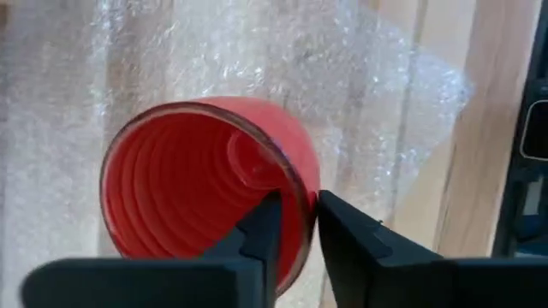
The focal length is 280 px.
Input: Can you confirm whether the bubble wrap located at (x=105, y=58) is to the right of the gripper? True or false?
Output: False
Input: With the red cup located at (x=193, y=188) as the goal, is the required motion of the bubble wrap located at (x=105, y=58) to the left or to the right in the image?
Output: right
Input: depth relative to the camera, the red cup located at (x=193, y=188) vs the bubble wrap located at (x=105, y=58): farther or closer?
Output: closer
